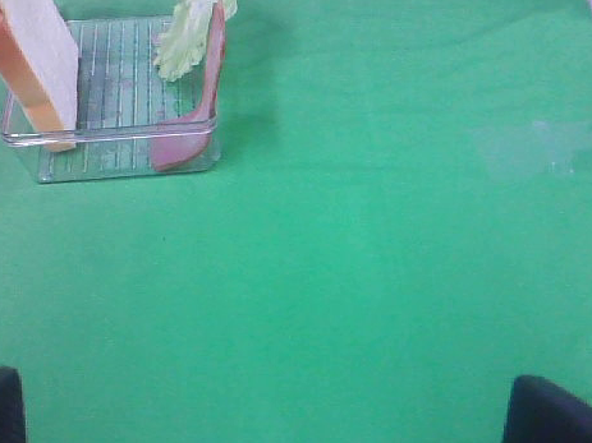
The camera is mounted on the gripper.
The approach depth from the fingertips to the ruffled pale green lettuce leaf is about 387 mm.
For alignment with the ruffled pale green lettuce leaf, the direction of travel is left.
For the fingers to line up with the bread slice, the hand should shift 135 mm left.
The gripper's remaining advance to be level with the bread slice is 293 mm.
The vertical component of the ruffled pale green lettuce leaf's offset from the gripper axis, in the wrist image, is 47 mm up.
